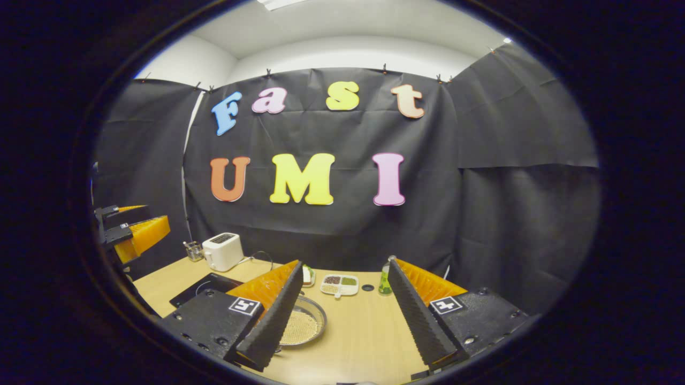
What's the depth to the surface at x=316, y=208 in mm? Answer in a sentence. It's roughly 934 mm from the lens.
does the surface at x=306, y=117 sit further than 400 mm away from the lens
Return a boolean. true
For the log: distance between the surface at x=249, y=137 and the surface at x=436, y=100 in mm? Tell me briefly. Roughly 1260 mm.
